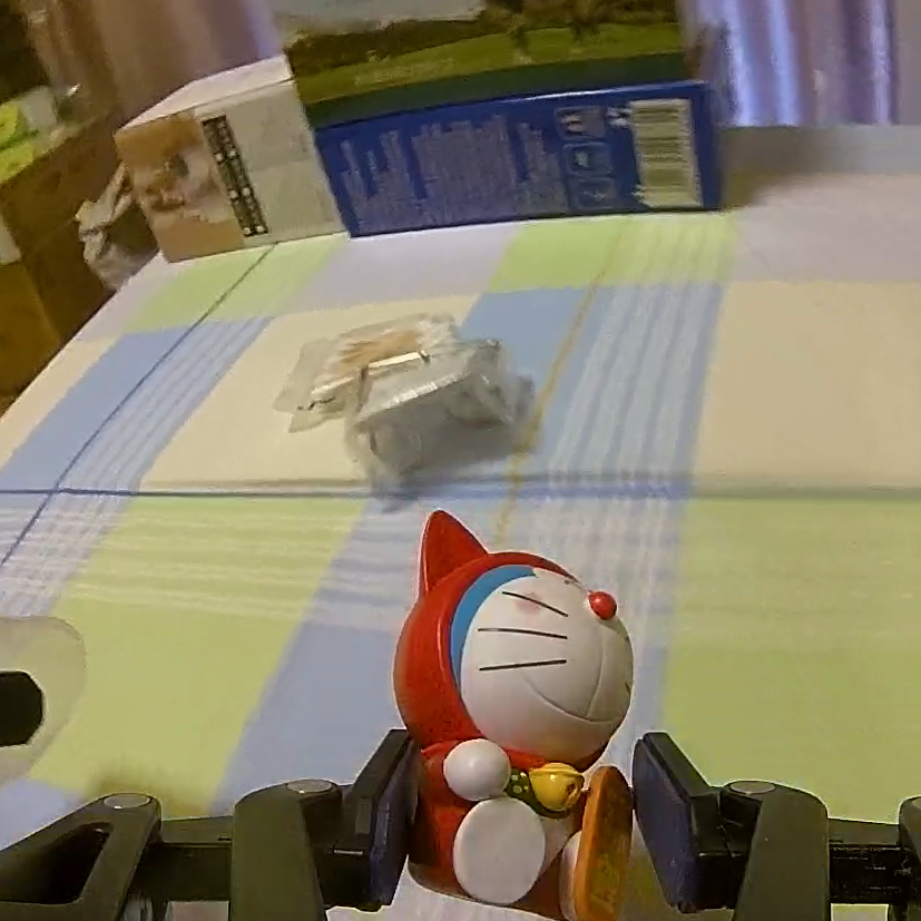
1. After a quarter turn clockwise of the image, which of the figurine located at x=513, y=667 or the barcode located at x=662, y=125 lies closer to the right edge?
the barcode
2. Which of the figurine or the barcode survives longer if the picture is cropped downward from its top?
the figurine
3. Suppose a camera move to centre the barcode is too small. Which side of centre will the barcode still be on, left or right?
right
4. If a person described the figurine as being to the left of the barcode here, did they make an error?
no
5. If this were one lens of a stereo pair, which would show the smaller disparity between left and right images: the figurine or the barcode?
the barcode
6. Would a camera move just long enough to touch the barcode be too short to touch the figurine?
no
